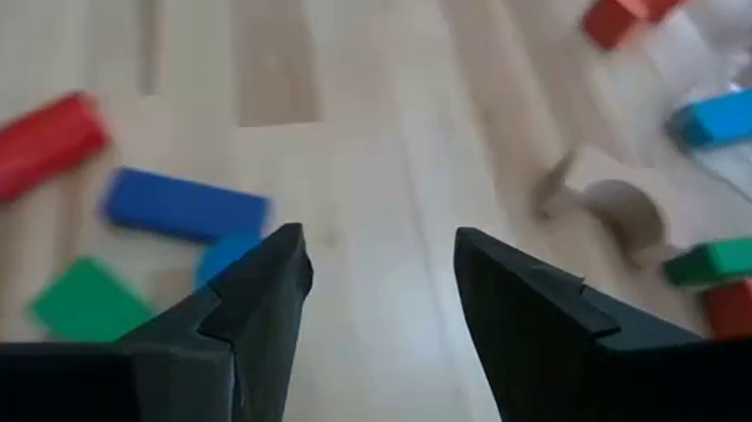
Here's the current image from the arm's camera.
With the gripper as reference, the red wooden cylinder at pixel column 44, row 142 sits to the left.
Ignoring sideways offset, the red wooden cylinder at pixel column 44, row 142 is ahead of the fingertips along the approach axis by 10.8cm.
To line the gripper up with the green block at pixel column 725, row 260, it needs to move 16.2cm right.
In the eye-in-hand camera, the up/down gap between the gripper's aim and the green block at pixel column 725, row 260 is 5.9cm down.
The fingertips would draw even with the green block at pixel column 725, row 260 after a forward move of 8.5cm.
